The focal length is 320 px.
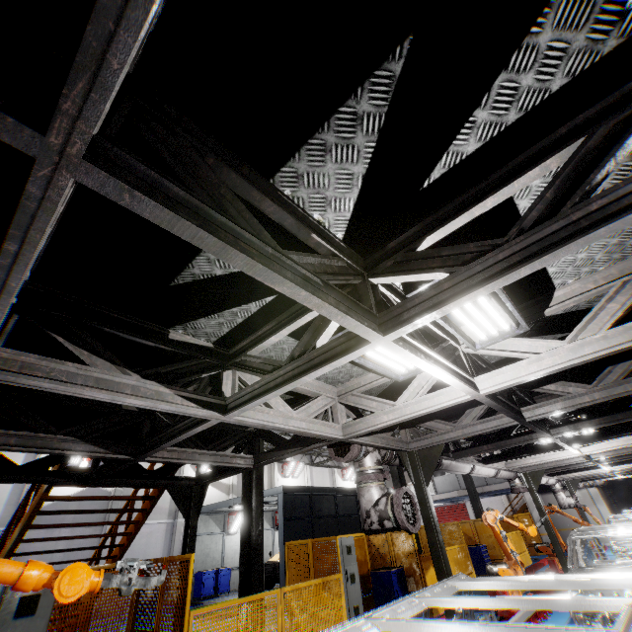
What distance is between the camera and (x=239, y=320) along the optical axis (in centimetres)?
332

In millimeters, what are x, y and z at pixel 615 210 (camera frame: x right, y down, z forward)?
(1541, -541, 1625)

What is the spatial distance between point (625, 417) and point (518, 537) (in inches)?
662

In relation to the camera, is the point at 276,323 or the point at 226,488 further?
the point at 226,488

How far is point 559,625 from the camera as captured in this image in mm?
1365

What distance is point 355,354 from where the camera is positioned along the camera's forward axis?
8.09 ft

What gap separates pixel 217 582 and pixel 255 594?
15.4 meters

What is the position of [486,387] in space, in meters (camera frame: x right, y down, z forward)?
(1.93, 0.81, 3.58)

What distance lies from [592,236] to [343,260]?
147 centimetres

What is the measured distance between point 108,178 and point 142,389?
2246 mm

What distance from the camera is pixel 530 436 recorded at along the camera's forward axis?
638cm

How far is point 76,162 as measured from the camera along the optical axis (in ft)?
3.59

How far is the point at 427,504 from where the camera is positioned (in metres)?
5.31

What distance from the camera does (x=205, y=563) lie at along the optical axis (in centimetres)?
1838

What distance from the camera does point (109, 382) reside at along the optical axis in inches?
106

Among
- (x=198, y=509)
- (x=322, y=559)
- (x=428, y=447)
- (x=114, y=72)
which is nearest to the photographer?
(x=114, y=72)

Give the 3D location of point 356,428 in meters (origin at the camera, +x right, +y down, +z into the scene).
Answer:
(0.59, 1.62, 4.55)

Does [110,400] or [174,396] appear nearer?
[110,400]

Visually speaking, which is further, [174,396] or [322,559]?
[322,559]

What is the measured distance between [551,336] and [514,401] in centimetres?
125

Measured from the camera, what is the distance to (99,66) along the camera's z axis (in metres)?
0.89

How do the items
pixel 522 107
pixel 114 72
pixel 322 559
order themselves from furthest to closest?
pixel 322 559 > pixel 522 107 > pixel 114 72

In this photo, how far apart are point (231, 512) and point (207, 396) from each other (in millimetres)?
21302
